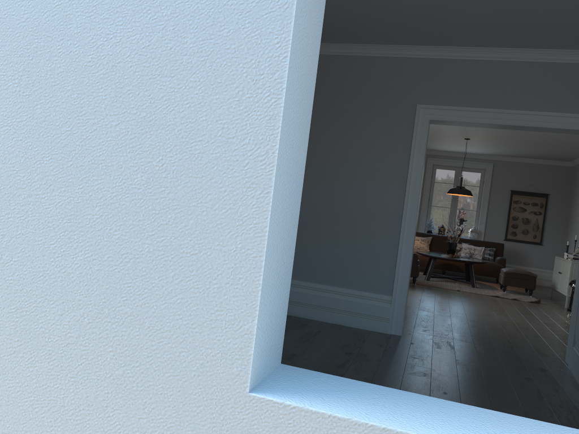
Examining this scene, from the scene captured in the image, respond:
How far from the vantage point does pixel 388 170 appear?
4.85m

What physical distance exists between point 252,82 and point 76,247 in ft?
1.65

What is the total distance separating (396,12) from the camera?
3.99 metres

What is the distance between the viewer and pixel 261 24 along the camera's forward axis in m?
0.94

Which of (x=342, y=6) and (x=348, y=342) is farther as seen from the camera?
(x=348, y=342)

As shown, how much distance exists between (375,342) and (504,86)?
8.51ft

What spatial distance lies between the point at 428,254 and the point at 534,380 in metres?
5.66

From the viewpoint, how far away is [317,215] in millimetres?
5039

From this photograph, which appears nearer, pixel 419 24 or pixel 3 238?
pixel 3 238

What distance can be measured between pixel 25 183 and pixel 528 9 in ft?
12.2

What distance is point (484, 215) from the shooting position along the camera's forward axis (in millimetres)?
11324

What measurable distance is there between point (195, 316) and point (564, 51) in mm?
4550

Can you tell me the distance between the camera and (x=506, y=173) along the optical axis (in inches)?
442

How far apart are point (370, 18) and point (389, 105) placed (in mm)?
932

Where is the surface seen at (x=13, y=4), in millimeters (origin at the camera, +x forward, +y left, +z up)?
(1105, 608, 461)

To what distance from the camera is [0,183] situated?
1.11m

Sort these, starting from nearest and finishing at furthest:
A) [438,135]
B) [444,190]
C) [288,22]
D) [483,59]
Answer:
[288,22]
[483,59]
[438,135]
[444,190]

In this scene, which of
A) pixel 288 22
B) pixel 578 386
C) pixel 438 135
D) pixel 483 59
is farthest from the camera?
pixel 438 135

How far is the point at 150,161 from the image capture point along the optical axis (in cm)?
100

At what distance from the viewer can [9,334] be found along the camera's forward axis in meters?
1.09

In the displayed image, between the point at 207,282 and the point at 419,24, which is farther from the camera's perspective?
the point at 419,24

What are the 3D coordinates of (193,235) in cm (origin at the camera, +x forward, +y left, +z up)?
(97, 19, -4)

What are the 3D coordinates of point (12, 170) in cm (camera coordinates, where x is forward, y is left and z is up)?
(110, 61, 10)
